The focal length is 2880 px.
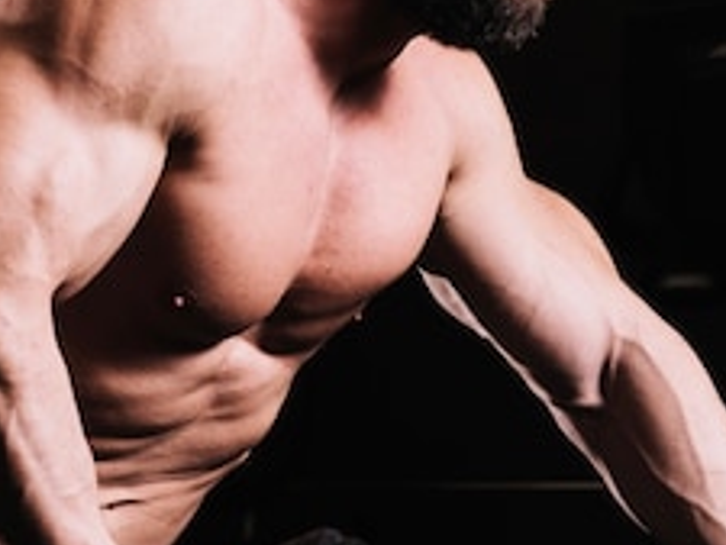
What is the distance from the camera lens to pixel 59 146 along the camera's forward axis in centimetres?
197

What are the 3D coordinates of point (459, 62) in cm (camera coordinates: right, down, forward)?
(8, -18, 251)

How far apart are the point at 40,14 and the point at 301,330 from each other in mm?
451

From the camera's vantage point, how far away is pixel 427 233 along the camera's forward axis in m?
2.40

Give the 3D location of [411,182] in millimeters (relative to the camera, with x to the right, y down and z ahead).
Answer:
(39, -73, 2327)

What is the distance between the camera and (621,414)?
2.50 meters

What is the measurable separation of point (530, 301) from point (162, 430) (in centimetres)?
34

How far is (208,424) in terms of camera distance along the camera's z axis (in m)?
2.36

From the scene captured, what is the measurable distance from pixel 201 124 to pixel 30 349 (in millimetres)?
280

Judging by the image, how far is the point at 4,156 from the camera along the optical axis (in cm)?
196

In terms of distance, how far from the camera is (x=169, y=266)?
2.18 meters

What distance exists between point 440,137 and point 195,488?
0.36 m

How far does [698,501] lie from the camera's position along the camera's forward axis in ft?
8.05

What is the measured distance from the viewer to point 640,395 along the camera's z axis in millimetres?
2477

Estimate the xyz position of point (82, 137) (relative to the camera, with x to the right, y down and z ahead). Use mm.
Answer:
(-193, -93, 1991)

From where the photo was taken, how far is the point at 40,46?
202cm
